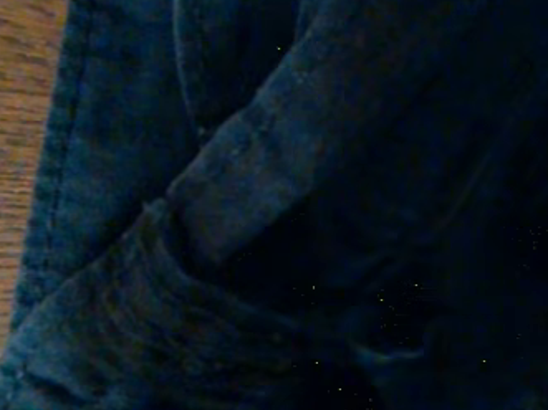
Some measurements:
- What depth does the camera see pixel [72, 257] at?
- 3.6 inches
- Pixel [370, 55] nearer to the lens than pixel [487, 303]? (yes/no)
- Yes
- Estimate the distance from the camera to pixel [19, 318].
- 3.5 inches
- i need the depth for pixel [361, 394]
- 3.1 inches
